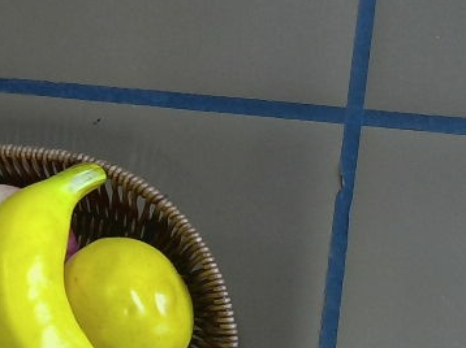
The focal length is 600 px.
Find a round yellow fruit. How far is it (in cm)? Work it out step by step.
Location: (130, 300)
Edge pixels: (87, 334), (178, 274)
Apparent size = sqrt((178 - 87)**2 + (334 - 274)**2) = 109 px
Physical size ~ 5.5 cm
Depth = focal length * physical size / apparent size = 600 * 5.5 / 109 = 30.3 cm
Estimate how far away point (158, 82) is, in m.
0.373
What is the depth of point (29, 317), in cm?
26.1
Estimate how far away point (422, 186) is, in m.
0.354
